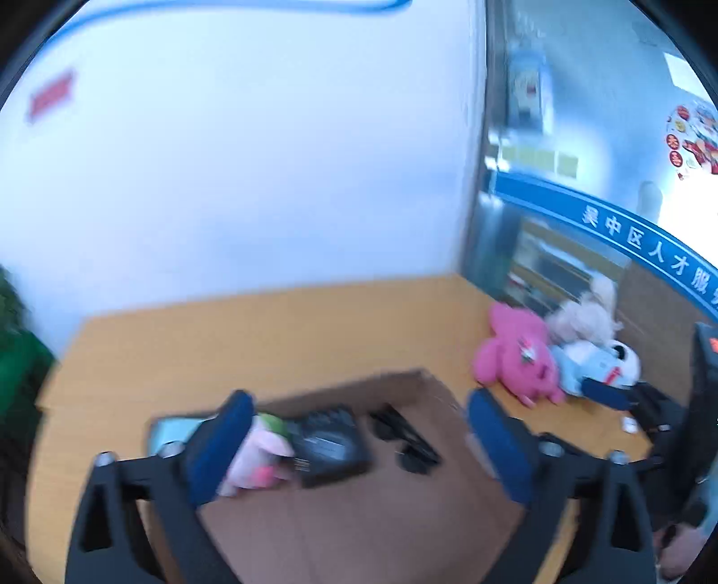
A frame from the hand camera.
Input: Relative to the camera, is the surface at (228, 521) farther off than the surface at (463, 403)?
(A) No
(B) Yes
Output: A
Input: Which one is closer to the lens, the surface at (413, 370) or the surface at (457, 440), in this image?
(A) the surface at (413, 370)
(B) the surface at (457, 440)
Output: B
Input: how far is it the surface at (413, 370) to the surface at (298, 197)
(A) 78.9 centimeters
(B) 54.8 centimeters
Output: B
Input: Which is nearer in depth, the surface at (298, 197) or the surface at (539, 424)?
(A) the surface at (539, 424)
(B) the surface at (298, 197)
Output: A
Input: The surface at (463, 403) and the surface at (485, 100): distance?
(A) 100.7 centimeters
(B) 57.0 centimeters
(C) 313.8 centimeters
(D) 177.7 centimeters
Output: A
Input: What's the distance from my viewpoint to the surface at (485, 100)?
(A) 24.2 centimeters
(B) 71.0 centimeters
(C) 49.6 centimeters
(D) 34.7 centimeters
Output: B
